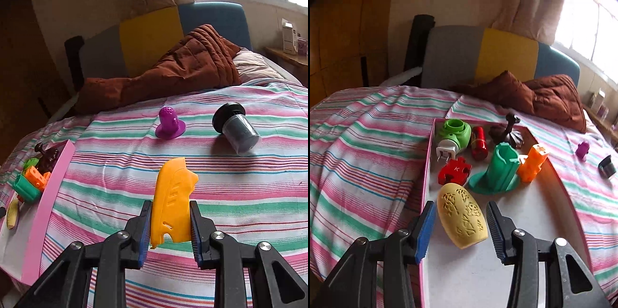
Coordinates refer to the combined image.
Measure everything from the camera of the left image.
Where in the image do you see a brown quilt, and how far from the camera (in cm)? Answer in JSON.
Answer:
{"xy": [183, 69], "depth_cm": 37.1}

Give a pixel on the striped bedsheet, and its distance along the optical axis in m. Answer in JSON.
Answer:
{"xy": [272, 202], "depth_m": 0.132}

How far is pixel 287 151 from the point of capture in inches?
6.76

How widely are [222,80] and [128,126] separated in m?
0.268

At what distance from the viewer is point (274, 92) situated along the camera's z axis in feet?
0.913

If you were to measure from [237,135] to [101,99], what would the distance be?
1.196 ft

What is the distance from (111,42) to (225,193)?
1046mm

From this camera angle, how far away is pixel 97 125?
37.5cm

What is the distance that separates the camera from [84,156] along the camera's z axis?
0.296 m

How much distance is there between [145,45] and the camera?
2.453ft

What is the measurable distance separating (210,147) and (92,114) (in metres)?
0.378

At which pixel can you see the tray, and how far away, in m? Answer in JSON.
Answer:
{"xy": [50, 194], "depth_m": 0.218}

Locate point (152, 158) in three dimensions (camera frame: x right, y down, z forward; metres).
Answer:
(-0.001, 0.006, 0.240)

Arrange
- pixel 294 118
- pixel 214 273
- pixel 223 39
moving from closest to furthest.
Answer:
1. pixel 214 273
2. pixel 294 118
3. pixel 223 39

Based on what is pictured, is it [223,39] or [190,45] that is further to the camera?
[223,39]

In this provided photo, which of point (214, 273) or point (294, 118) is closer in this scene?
point (214, 273)

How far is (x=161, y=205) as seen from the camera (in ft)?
0.335

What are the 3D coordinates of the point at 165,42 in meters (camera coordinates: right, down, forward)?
(0.047, -0.619, 0.710)

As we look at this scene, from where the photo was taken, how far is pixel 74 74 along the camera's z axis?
1043 millimetres

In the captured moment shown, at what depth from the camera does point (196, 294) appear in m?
0.094
